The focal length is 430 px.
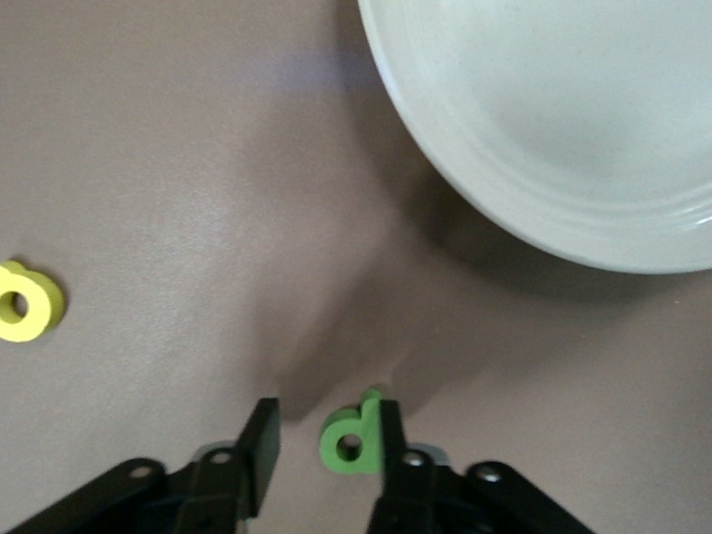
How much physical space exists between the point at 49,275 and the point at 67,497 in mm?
85

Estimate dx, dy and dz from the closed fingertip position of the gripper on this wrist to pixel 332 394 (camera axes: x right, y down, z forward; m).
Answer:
(0.000, -0.011, 0.004)

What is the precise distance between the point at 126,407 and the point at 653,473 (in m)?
0.218

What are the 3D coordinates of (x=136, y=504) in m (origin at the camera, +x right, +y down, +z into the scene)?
(-0.052, 0.055, 0.100)

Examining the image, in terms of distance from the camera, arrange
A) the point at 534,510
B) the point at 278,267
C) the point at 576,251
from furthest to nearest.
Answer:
the point at 278,267
the point at 576,251
the point at 534,510

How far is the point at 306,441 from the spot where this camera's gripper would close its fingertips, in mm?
15

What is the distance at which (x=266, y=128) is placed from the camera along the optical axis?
5.84 inches

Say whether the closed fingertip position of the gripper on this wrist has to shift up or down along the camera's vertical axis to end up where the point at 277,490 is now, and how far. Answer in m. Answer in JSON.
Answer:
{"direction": "down", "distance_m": 0.030}

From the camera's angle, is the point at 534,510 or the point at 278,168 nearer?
the point at 534,510

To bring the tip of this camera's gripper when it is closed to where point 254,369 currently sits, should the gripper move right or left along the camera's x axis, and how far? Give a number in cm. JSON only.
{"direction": "left", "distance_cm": 2.9}

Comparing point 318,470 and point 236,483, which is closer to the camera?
point 236,483

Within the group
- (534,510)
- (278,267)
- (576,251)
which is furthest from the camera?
(278,267)

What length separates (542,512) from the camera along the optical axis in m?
0.095

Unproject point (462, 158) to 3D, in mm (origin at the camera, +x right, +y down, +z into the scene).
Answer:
(32, -35, 135)

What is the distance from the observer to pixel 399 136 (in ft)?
0.494

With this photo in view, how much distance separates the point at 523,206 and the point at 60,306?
0.164 metres

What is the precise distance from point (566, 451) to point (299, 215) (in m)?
0.145

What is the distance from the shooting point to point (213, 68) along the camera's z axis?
14.4 centimetres

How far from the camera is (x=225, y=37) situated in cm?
14.2

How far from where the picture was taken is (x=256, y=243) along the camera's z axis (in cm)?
15.5

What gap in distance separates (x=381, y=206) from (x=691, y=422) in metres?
0.158

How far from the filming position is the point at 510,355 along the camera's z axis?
0.551 ft

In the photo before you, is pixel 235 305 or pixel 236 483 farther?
pixel 235 305

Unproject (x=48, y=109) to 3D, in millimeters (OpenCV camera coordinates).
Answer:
(-105, -54, 144)

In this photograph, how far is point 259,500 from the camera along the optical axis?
0.130m

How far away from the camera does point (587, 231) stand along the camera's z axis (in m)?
0.143

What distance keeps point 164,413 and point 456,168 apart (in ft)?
0.459
